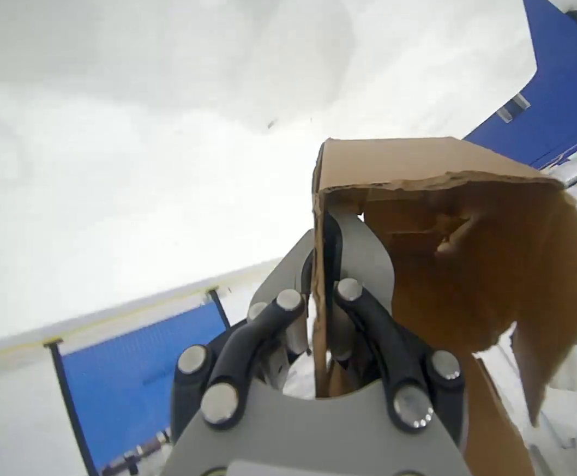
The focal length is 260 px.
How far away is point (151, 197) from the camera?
23.2 cm

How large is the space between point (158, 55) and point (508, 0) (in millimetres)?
281

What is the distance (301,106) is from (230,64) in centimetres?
7.4

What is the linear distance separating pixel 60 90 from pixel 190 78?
0.212 feet

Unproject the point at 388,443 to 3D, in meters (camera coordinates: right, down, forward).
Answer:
(0.021, 0.042, 0.052)

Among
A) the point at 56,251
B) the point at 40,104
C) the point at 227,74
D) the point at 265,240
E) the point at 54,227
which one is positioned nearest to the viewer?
the point at 40,104

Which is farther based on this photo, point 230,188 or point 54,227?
point 230,188

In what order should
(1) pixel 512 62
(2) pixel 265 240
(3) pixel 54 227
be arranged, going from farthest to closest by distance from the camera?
(2) pixel 265 240
(1) pixel 512 62
(3) pixel 54 227

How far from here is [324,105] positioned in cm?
22.0

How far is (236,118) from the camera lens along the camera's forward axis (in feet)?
0.627

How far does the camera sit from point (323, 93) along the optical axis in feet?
0.675

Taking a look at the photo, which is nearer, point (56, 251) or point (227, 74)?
point (227, 74)

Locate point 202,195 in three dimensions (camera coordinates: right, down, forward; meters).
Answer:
(-0.084, -0.044, 0.264)

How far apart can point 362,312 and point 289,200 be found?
0.306 m

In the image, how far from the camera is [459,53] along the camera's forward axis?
0.735 feet

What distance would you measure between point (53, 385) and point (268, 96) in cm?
310.2

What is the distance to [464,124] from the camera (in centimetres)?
38.6

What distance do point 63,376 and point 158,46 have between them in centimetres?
306.9

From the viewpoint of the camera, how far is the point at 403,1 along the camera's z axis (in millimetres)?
153

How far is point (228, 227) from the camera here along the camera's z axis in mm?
360

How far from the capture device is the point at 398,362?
6.2 cm

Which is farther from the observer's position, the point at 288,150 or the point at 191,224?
the point at 191,224

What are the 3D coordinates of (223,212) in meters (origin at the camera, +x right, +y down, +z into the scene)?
(-0.074, -0.032, 0.315)
